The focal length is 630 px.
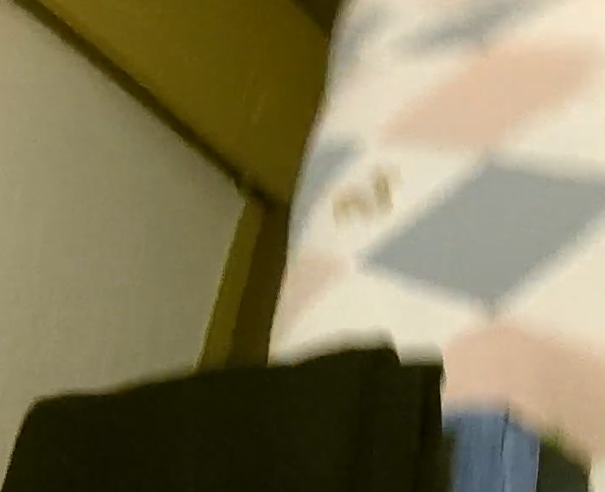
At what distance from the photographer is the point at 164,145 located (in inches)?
69.47

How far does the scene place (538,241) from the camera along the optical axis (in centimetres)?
40.3

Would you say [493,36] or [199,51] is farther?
[199,51]

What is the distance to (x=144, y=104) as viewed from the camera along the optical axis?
1.744 meters

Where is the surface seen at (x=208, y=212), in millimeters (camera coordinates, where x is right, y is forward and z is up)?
(-269, 1831, 100)

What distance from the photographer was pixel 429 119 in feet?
1.872

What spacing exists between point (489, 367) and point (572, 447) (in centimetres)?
7.9

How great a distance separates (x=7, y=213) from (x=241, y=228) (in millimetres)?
775

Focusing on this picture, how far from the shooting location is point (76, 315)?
4.503ft

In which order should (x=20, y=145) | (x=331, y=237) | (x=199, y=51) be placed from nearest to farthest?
1. (x=331, y=237)
2. (x=20, y=145)
3. (x=199, y=51)

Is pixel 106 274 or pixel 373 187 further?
pixel 106 274

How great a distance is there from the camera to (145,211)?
5.388 ft

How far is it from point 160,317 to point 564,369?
4.430ft

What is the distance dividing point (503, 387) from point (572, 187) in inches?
6.02

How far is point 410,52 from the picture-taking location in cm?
67.3

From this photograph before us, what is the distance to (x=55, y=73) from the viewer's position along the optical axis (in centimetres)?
150.9

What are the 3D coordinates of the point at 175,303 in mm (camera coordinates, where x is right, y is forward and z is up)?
(-329, 1629, -143)

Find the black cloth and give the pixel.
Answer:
[248, 475]
